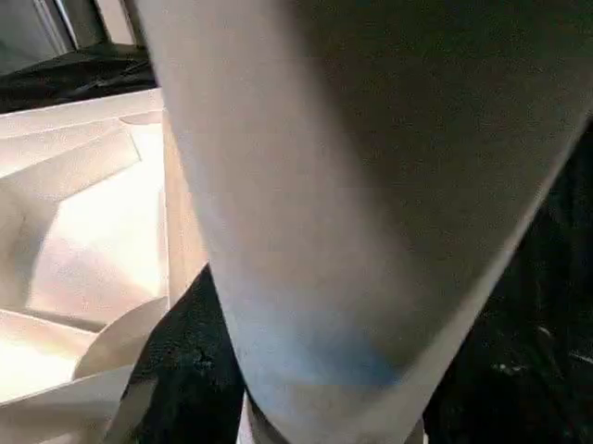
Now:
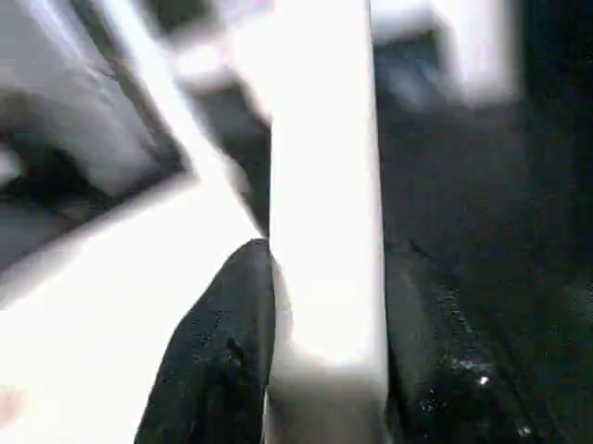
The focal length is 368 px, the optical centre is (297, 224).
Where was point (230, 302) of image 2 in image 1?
on the gripper
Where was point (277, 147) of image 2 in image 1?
moved
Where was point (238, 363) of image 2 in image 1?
on the gripper
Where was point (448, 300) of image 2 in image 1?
on the gripper
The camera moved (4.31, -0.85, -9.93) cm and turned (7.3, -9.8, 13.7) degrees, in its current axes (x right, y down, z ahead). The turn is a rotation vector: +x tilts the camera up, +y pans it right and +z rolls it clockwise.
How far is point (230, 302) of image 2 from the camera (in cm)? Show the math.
Same point in image 1: it moves with the camera, so can't triangulate
Depth by eye ≈ 7.8 cm
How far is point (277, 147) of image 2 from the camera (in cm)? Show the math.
Same point in image 1: it moved, so can't triangulate
Depth by eye ≈ 10.4 cm
